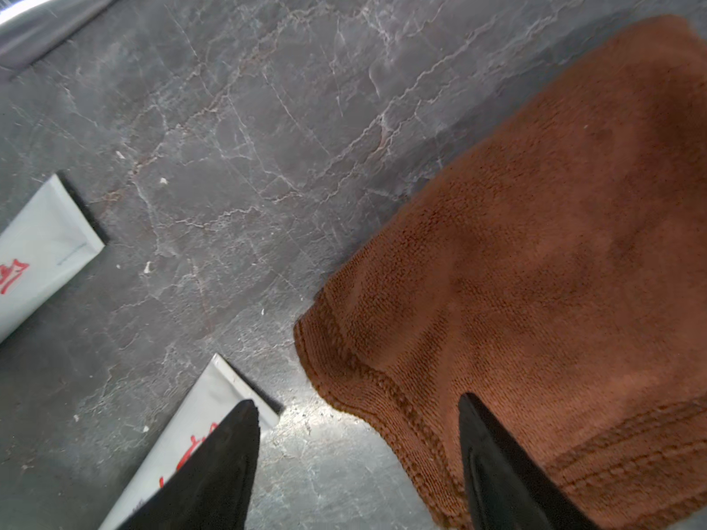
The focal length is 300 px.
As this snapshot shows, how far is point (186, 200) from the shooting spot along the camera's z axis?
6.35 inches

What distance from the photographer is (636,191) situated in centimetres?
10.9

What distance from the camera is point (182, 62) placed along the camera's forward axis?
0.152m

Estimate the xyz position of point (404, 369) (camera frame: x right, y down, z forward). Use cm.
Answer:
(2.1, 4.0, 12.3)

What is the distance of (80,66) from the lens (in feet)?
0.535

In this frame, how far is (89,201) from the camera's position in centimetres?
17.3

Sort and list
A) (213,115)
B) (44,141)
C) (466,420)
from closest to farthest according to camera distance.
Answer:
(466,420)
(213,115)
(44,141)

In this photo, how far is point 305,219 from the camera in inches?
5.92

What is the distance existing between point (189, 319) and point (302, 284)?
0.234 feet

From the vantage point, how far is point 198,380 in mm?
174

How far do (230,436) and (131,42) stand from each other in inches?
7.48

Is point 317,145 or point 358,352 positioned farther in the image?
point 317,145

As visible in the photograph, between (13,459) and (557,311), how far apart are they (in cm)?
34.9

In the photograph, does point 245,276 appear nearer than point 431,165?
No

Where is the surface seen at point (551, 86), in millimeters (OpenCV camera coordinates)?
(77, -65, 114)

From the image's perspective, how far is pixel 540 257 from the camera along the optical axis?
0.383 ft

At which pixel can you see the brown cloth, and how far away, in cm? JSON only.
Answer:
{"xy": [580, 275], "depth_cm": 11.6}

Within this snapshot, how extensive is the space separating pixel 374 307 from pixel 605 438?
0.342ft
